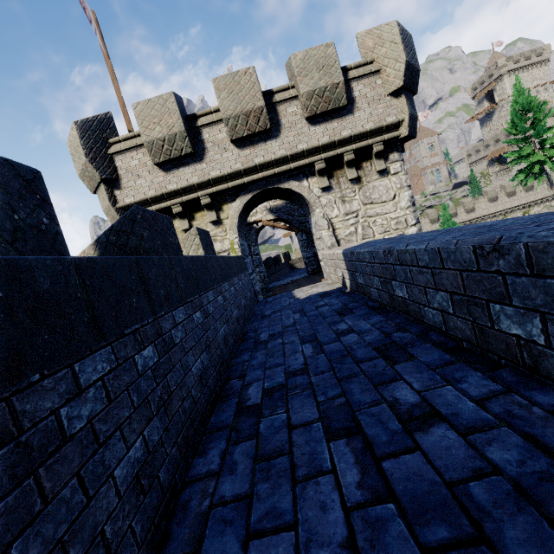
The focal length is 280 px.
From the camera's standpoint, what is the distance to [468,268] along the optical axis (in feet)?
7.57

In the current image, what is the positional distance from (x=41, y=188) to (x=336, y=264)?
6.46m

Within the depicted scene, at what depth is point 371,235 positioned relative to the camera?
31.9ft

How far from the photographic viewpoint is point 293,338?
4.48 metres

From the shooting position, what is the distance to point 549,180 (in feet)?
90.1

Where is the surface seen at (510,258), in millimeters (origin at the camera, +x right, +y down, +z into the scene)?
(1571, -125, 1865)

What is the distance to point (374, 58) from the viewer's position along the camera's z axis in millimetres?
8820

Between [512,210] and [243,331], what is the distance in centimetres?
5802

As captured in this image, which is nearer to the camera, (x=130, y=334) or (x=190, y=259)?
(x=130, y=334)

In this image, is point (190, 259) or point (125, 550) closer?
point (125, 550)

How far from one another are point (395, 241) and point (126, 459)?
13.6 ft

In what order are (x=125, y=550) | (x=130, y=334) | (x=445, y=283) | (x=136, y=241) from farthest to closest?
(x=136, y=241)
(x=445, y=283)
(x=130, y=334)
(x=125, y=550)

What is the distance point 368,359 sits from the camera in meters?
3.04

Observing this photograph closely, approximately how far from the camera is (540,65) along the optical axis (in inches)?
2424

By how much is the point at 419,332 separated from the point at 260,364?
2058 mm

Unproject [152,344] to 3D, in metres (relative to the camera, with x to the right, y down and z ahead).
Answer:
(-0.97, 0.53, 2.17)

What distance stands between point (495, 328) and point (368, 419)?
4.10 feet

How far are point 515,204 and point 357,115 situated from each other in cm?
5231

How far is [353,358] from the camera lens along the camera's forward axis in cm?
316

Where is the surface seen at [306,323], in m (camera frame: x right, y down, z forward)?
(0.56, 0.87, 5.18)

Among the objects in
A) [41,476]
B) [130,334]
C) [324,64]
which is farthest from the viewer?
[324,64]

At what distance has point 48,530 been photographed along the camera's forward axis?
1060mm

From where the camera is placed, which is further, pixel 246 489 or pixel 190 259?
pixel 190 259
